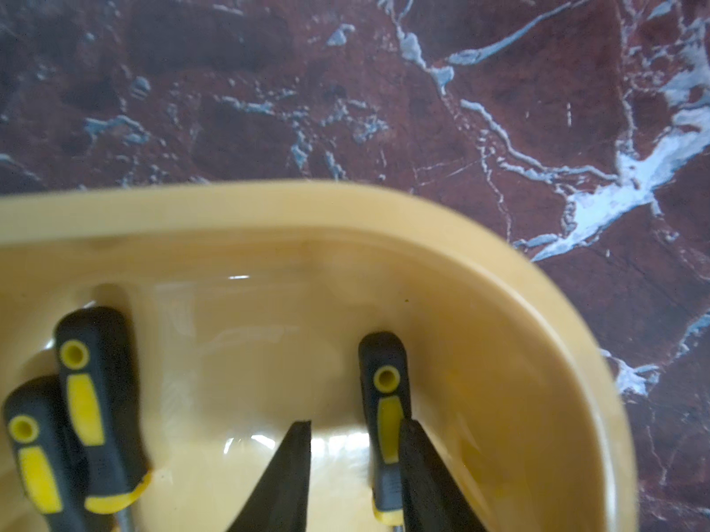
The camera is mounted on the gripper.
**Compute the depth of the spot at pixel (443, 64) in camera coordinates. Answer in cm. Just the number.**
10.3

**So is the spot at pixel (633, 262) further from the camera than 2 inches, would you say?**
Yes.

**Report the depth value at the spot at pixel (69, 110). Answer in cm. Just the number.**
9.7

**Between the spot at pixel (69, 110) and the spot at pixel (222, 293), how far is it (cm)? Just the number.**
7.5

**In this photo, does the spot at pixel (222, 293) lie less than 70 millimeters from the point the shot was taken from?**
No.

